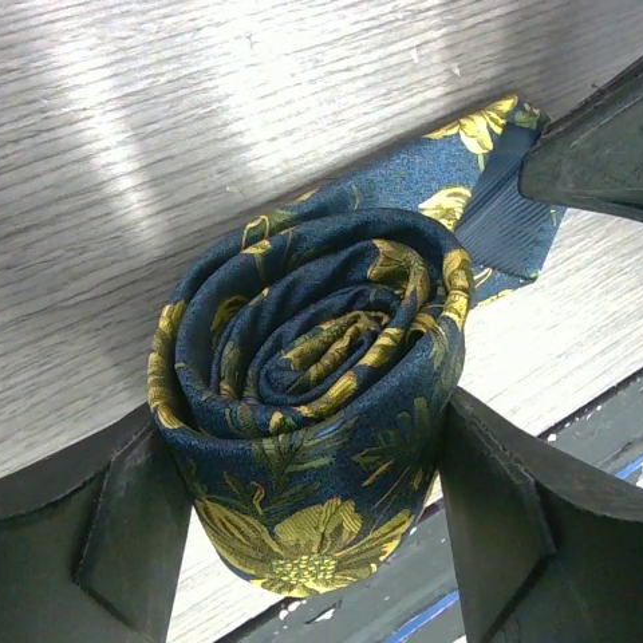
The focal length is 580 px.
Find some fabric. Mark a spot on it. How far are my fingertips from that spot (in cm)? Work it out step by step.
Where the fingertips would meet: pixel (315, 394), depth ≈ 14.9 cm
Fabric: pixel (307, 358), depth ≈ 12.5 cm
Forward = object depth - fingertip depth = 12.5 - 14.9 = -2.4 cm
Right of the fingertips ≈ -0.1 cm
Down from the fingertips ≈ -1.1 cm
Total distance = √(forward² + right² + down²) = √((-2.4)² + (-0.1)² + (-1.1)²) = 2.6 cm
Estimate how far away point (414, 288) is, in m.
0.123
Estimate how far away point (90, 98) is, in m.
0.125
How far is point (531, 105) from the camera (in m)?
0.181
